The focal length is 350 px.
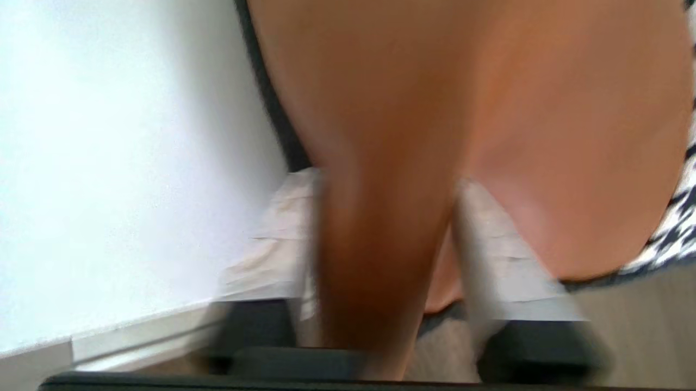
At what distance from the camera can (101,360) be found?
473 mm

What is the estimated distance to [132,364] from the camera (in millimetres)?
490
